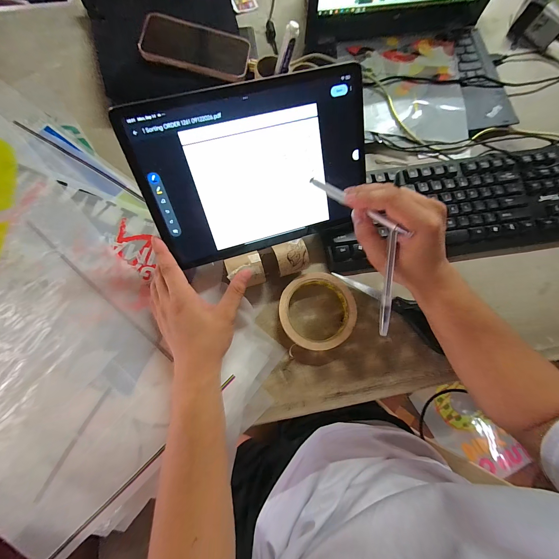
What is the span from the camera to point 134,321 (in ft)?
1.00

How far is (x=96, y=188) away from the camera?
1.143 feet

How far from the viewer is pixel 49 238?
32.6cm

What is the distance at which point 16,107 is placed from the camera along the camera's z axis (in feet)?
1.25

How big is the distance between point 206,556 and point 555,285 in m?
0.52

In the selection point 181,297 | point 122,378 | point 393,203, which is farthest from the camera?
point 122,378

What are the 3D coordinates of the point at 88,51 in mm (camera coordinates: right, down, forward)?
(-325, -388, 423)

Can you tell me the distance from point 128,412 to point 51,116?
45.3 cm

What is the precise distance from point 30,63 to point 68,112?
0.12 m

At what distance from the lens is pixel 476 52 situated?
0.43 meters

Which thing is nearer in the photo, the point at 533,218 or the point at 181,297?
the point at 181,297

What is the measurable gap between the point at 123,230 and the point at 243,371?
247 mm

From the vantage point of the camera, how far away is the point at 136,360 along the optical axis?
0.30 m

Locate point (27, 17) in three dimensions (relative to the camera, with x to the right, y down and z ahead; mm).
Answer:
(-426, -443, 420)

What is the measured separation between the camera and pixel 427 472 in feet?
1.30

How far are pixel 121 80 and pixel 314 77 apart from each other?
29.4 cm

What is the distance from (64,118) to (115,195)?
16.9 cm

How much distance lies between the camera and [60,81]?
403mm

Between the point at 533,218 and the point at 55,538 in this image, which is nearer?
the point at 55,538

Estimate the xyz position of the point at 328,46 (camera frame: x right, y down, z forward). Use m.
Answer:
(0.085, -0.405, 0.432)

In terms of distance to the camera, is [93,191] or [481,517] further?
[93,191]

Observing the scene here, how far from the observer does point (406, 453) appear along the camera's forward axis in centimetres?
41.4

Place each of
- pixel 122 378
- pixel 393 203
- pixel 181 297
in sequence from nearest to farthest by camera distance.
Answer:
pixel 393 203, pixel 181 297, pixel 122 378
